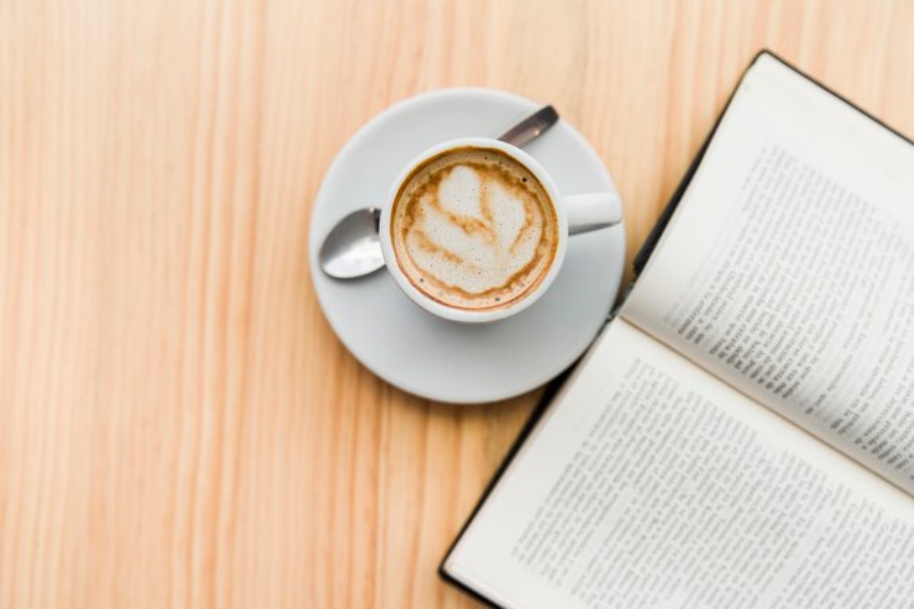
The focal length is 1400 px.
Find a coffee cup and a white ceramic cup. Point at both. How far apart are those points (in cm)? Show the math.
Coffee cup: at (481, 228), depth ≈ 62.1 cm
White ceramic cup: at (562, 205), depth ≈ 59.2 cm
Gap across the image ≈ 3.5 cm
Depth gap = 62.1 − 59.2 = 2.9 cm
Straight-line distance = √(gap across the image² + depth gap²) = √(3.5² + 2.9²) = 4.5 cm
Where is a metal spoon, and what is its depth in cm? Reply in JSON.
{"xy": [362, 222], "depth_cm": 63.8}
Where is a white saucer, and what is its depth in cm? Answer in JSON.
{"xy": [435, 338], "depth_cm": 64.3}
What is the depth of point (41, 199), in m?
0.669
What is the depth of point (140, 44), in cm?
66.8
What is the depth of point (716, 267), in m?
0.629
